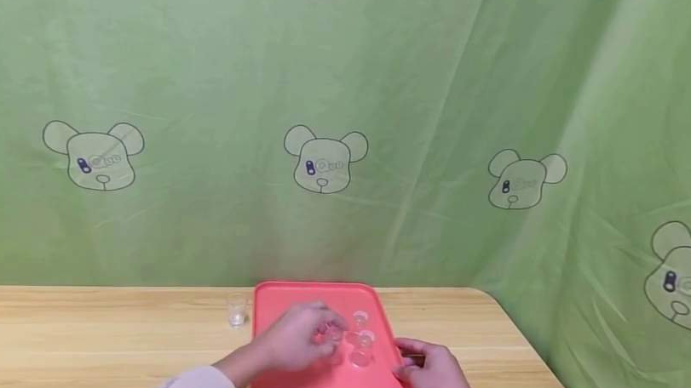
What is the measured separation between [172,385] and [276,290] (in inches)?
13.67

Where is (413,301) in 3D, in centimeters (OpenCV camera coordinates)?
(12.3, 21.9, 76.7)

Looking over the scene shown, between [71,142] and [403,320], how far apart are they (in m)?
0.60

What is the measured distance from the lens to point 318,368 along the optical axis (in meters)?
0.58

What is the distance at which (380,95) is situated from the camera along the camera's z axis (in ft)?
1.88

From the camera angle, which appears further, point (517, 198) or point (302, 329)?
point (517, 198)

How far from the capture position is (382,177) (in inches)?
25.61

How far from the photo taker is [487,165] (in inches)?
26.62

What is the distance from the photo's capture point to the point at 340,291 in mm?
731

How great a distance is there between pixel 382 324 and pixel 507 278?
26.3 cm

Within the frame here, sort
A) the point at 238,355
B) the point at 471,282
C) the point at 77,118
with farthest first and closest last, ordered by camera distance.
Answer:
the point at 471,282
the point at 77,118
the point at 238,355

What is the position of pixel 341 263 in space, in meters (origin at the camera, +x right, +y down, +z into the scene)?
(-0.008, 0.139, 0.745)

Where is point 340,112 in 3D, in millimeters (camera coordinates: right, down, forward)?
(-8, -124, 577)

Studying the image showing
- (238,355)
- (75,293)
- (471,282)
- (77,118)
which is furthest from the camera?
(471,282)

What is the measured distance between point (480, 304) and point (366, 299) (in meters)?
0.22

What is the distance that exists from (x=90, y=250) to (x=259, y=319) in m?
0.30

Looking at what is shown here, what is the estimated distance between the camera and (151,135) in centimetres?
53.7

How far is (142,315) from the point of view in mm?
604

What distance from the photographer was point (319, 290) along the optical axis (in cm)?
72.3

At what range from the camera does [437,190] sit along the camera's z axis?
26.81 inches

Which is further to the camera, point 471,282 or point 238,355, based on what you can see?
point 471,282

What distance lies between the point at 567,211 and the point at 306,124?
0.43 metres

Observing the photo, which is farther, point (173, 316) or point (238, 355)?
point (173, 316)
